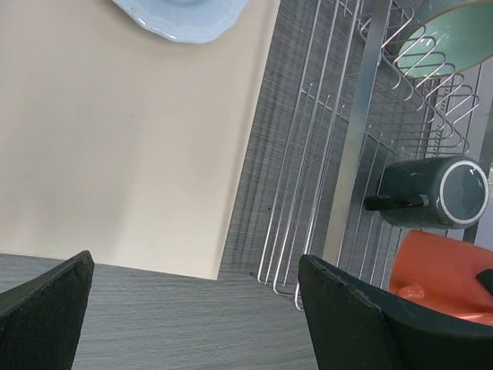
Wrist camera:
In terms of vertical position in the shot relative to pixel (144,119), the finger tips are further down.
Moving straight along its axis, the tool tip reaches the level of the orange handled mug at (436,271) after 8.2 cm.
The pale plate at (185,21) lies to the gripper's left.
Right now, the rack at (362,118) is 19.0 cm from the gripper tips.
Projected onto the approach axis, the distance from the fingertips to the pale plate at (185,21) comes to 20.0 cm.
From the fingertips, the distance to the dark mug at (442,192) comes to 35.0 cm.
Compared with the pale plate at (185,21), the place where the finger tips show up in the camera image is lower.
